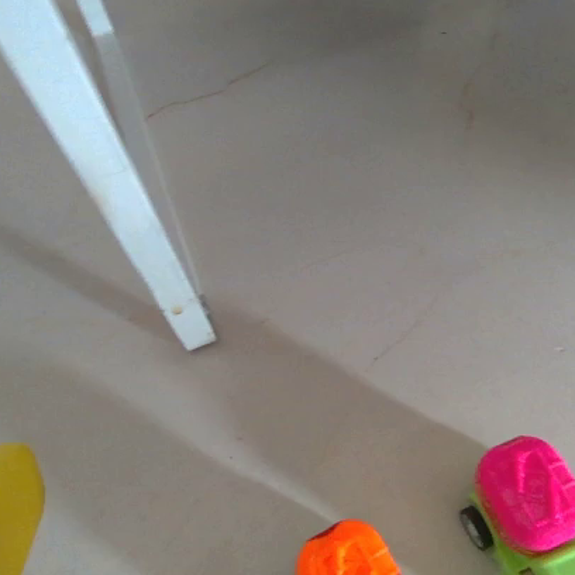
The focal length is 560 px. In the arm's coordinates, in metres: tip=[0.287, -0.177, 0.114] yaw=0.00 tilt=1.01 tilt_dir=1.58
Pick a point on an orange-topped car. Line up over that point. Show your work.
Orange-topped car: at (350, 570)
Spot straight below the gripper: (319, 524)
Offset right in the image ~ 0.008 m
Offset up in the image ~ -0.011 m
Image right, in the arm's axes = (cos(yaw), sin(yaw)) = (cos(0.00), sin(0.00)) = (1.000, 0.000)
Image up, in the arm's axes = (-sin(yaw), cos(yaw)) = (0.000, 1.000)
Move = offset right * image right + offset up * image up = 0.008 * (1.000, 0.000) + (-0.011) * (0.000, 1.000) = (0.008, -0.011) m
Target = tip + move = (0.287, -0.177) + (0.008, -0.011) = (0.295, -0.188) m
Distance to move = sqrt(0.008**2 + (-0.011)**2) = 0.014 m
Already lined up (within 0.02 m)? 0.014 < 0.02, so yes
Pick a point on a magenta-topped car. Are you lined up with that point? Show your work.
Magenta-topped car: at (533, 496)
Spot straight below the gripper: (319, 524)
Offset right in the image ~ 0.058 m
Offset up in the image ~ 0.006 m
Image right, in the arm's axes = (cos(yaw), sin(yaw)) = (cos(0.00), sin(0.00)) = (1.000, 0.000)
Image up, in the arm's axes = (-sin(yaw), cos(yaw)) = (0.000, 1.000)
Move = offset right * image right + offset up * image up = 0.058 * (1.000, 0.000) + 0.006 * (0.000, 1.000) = (0.058, 0.006) m
Target = tip + move = (0.287, -0.177) + (0.058, 0.006) = (0.345, -0.171) m
Distance to move = sqrt(0.058**2 + 0.006**2) = 0.058 m
Lined up (within 0.02 m)? 0.058 >= 0.02, so no
